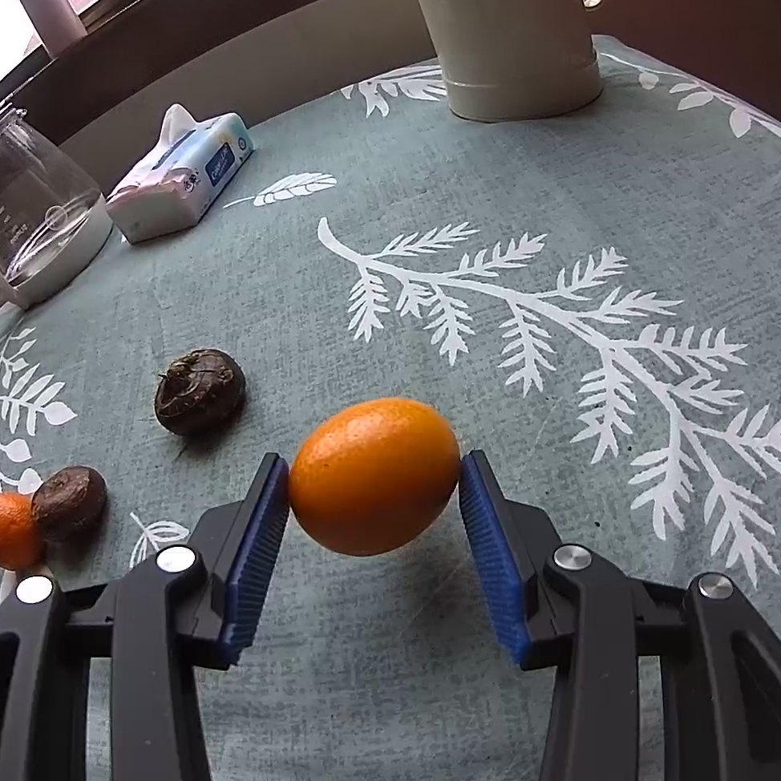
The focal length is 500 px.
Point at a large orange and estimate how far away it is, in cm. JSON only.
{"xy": [376, 473], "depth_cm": 11.0}
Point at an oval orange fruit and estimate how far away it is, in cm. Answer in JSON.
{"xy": [10, 538], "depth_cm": 17.3}
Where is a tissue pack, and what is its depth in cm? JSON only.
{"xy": [171, 187], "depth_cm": 35.5}
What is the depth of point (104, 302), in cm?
33.3
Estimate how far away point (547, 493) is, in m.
0.14
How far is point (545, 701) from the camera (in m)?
0.10
